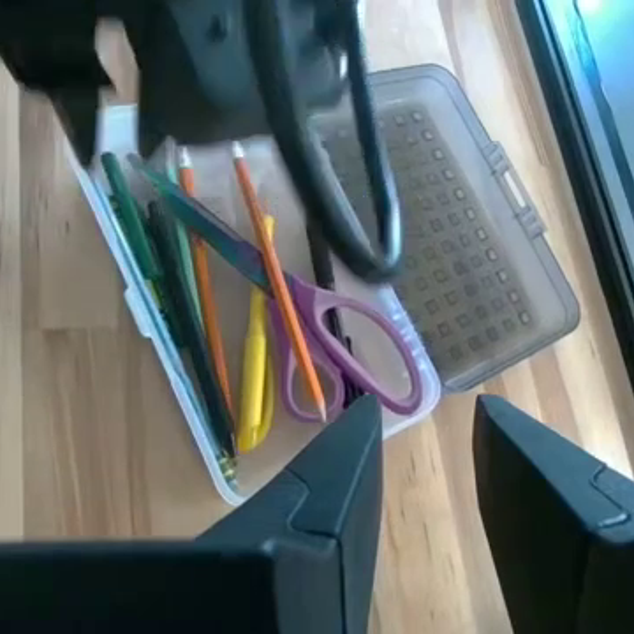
the dotted grey lid seen at column 460, row 212 left or right of hand: Right.
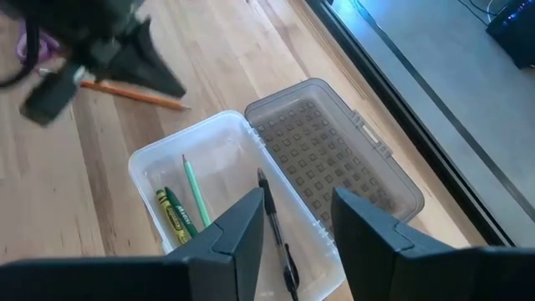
the green pencil seen at column 198, row 203 left or right of hand: Left.
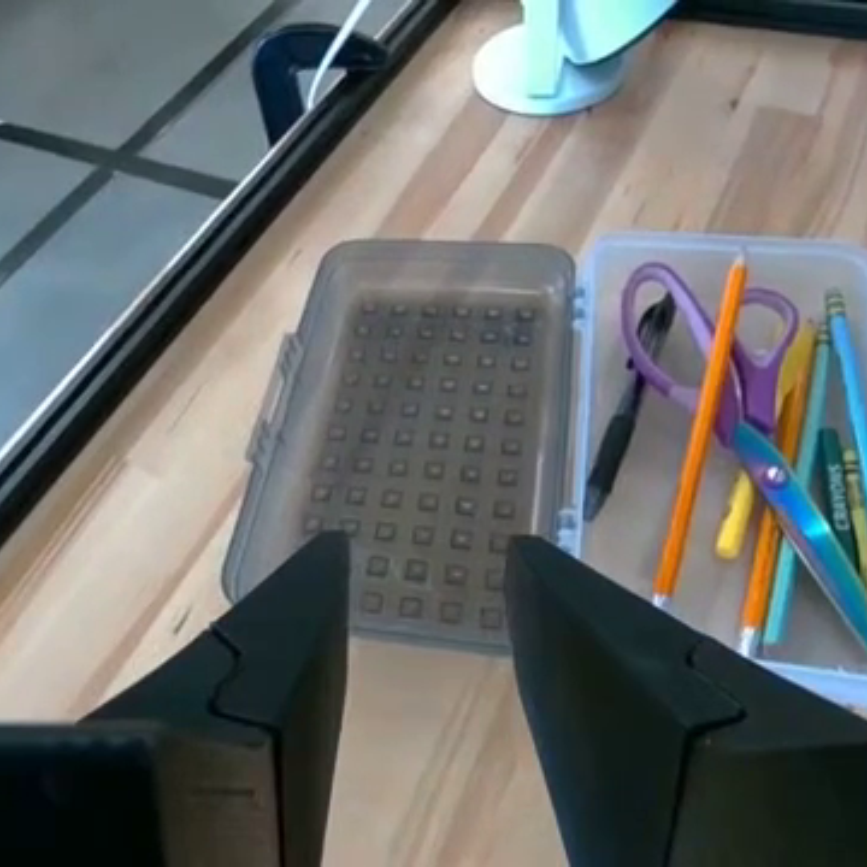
the orange pencil seen at column 694, row 458 left or right of hand: Right.
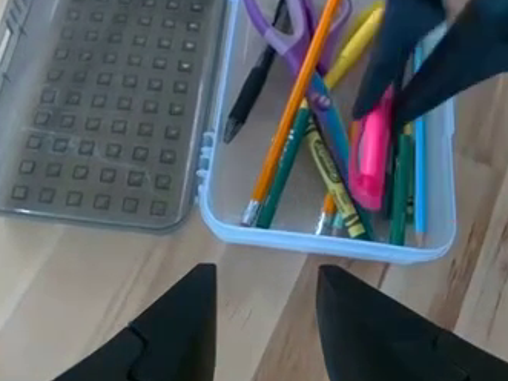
the orange pencil seen at column 301, row 86 left or right of hand: Right.
